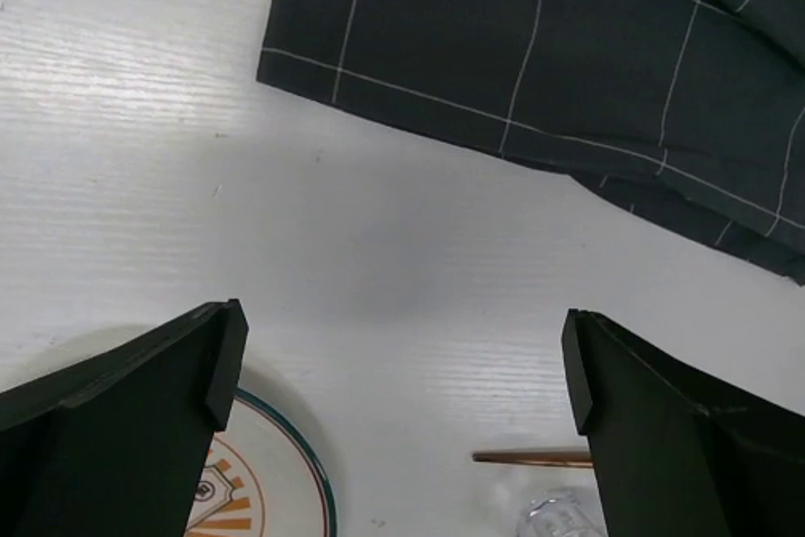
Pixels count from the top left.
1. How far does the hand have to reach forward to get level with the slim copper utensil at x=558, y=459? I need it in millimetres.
63 millimetres ahead.
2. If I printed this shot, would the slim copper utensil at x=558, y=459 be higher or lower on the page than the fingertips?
The slim copper utensil at x=558, y=459 is lower in the shot.
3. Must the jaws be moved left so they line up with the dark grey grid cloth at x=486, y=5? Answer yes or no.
No.
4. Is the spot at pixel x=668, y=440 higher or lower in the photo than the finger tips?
In the photo, the spot at pixel x=668, y=440 appears lower than the finger tips.
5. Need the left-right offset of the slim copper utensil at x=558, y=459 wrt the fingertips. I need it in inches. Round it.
3 inches to the right to line up with the slim copper utensil at x=558, y=459.
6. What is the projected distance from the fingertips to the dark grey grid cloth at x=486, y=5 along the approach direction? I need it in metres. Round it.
Approximately 0.20 metres.
